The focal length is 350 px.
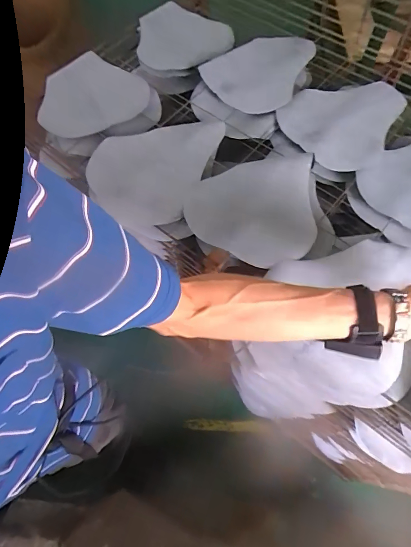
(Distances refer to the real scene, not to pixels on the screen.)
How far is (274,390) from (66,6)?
1.43m

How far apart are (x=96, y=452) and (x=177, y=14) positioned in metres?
1.05

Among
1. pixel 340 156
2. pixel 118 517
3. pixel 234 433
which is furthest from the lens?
pixel 234 433

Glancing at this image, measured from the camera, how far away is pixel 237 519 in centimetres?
129.7

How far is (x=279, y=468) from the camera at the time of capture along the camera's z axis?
4.457 ft

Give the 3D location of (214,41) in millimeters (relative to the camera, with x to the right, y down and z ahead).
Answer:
(23, -597, 914)

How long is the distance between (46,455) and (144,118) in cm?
69.1

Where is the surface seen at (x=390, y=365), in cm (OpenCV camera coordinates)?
(29.0, 14.4, 55.5)

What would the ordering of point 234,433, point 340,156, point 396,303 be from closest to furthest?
point 396,303 < point 340,156 < point 234,433

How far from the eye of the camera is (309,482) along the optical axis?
51.48 inches

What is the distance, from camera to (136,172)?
711 mm

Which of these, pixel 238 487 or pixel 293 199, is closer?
pixel 293 199

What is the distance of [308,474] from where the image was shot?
4.329ft

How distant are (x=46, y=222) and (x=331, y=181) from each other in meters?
0.62

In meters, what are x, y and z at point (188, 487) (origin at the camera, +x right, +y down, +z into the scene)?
(-0.065, 0.831, 1.376)

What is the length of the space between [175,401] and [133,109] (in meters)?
1.08

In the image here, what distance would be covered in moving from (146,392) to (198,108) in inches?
42.73

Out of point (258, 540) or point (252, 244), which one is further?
point (258, 540)

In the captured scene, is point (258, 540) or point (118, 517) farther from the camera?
point (258, 540)

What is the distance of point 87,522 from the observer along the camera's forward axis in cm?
74.0

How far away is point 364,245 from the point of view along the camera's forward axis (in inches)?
24.09

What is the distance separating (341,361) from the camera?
559 mm

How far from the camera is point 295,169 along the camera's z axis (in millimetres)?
688
